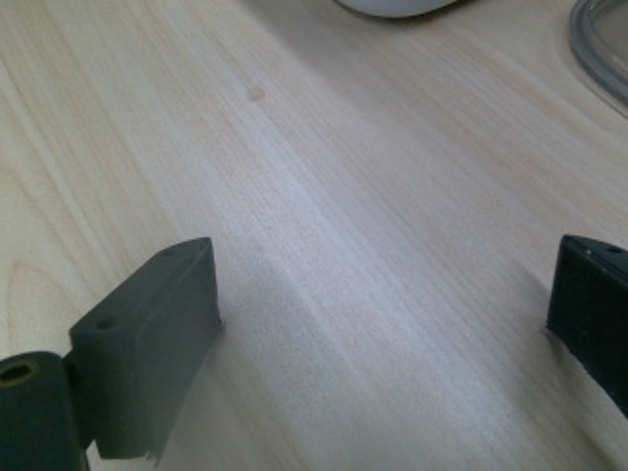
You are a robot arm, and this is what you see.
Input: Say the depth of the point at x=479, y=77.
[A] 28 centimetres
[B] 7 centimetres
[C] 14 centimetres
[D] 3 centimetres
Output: C
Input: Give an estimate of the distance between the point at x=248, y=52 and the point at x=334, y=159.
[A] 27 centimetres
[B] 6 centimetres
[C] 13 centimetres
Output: B
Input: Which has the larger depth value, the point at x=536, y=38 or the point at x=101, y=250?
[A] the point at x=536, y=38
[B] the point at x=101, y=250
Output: A
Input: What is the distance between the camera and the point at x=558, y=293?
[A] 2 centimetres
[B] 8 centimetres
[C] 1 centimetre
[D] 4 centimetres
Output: B
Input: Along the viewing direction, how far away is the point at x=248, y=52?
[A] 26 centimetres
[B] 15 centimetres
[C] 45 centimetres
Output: B
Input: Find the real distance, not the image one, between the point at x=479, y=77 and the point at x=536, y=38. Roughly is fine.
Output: 3 centimetres
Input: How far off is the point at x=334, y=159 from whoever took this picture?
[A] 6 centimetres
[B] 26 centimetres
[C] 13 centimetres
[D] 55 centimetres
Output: C
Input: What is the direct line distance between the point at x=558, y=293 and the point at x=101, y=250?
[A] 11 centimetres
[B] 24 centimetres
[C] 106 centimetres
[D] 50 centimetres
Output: A
